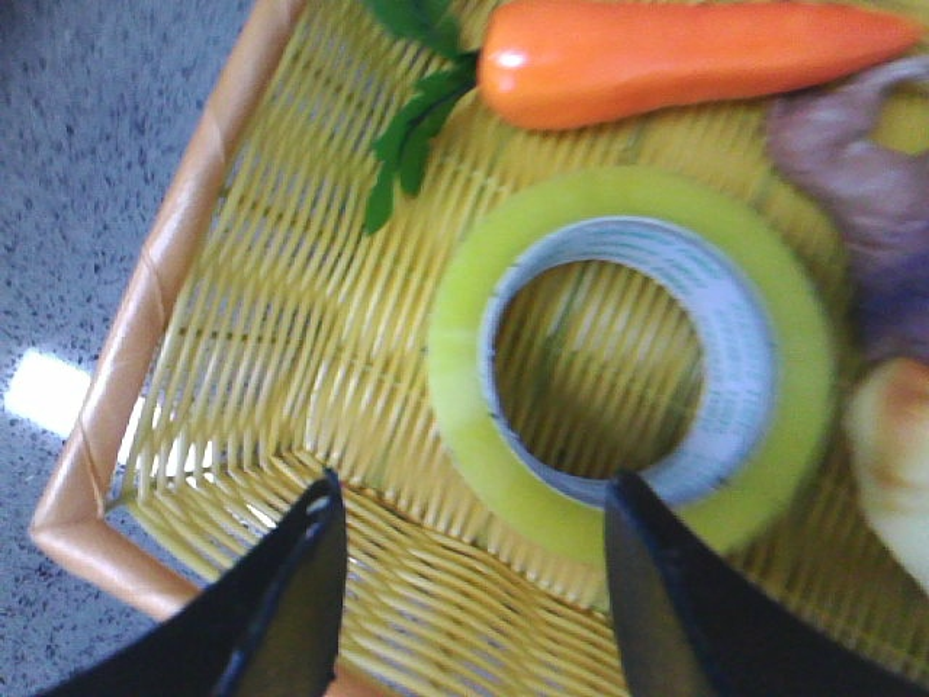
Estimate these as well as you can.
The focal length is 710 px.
If you stood behind the lens, would the tape be on your right compared to the orange carrot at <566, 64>? yes
Should a hand pushing the tape toward the gripper rest on its left side, camera's view? no
Which side, left or right, should the arm veer to avoid clipping the yellow basket at <269, 333>? right
Zoomed in at the top of this image and scrolling down, which of the orange carrot or the tape comes into view first? the orange carrot
